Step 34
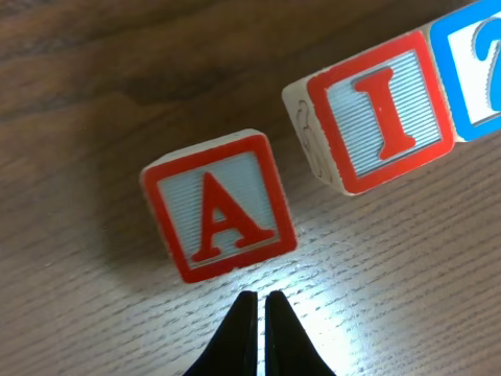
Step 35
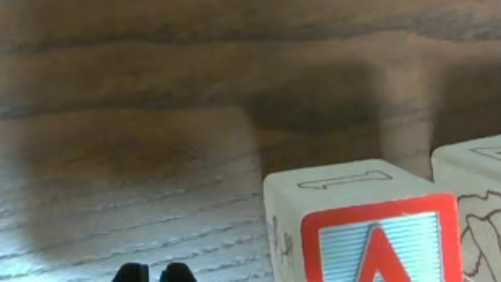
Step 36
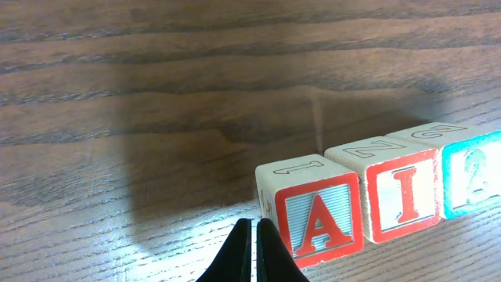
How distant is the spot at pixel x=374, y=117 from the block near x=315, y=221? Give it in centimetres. 6.0 cm.
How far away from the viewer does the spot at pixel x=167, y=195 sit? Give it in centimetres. 10.3 cm.
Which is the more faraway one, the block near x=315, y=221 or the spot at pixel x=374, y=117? The spot at pixel x=374, y=117.
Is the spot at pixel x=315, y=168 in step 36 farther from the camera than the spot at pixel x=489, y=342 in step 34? No.
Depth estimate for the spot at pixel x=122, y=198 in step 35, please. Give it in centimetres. 12.2 cm.
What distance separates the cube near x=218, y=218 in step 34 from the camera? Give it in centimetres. 7.9 cm.
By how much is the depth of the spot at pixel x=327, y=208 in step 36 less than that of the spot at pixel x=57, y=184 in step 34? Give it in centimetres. 2.1 cm.
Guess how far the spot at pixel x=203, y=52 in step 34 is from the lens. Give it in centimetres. 9.9 cm.
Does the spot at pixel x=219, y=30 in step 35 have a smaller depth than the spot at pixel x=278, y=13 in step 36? No.
